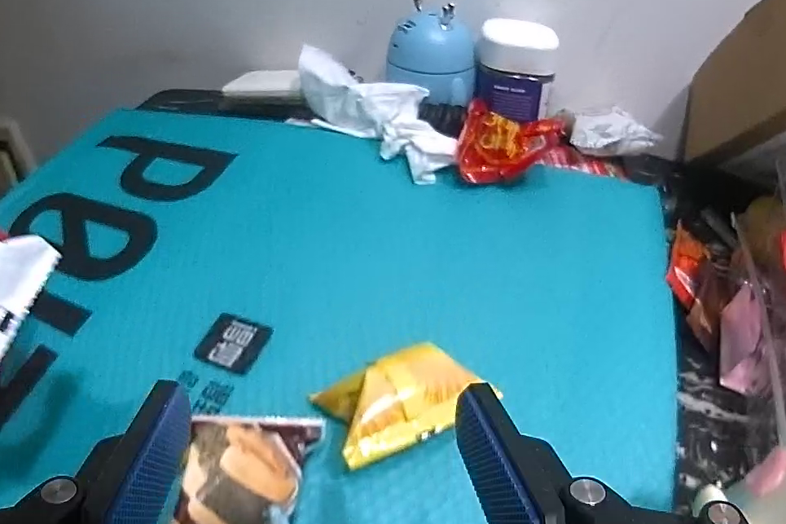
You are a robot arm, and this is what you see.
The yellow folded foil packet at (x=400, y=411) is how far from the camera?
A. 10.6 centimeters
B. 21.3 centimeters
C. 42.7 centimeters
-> B
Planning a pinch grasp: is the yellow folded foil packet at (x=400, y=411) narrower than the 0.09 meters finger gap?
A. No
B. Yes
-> B
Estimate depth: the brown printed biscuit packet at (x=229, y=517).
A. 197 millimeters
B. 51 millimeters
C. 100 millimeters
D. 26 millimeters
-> A
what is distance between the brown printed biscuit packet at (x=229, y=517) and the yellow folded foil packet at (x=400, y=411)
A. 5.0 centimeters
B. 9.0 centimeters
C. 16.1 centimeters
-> B
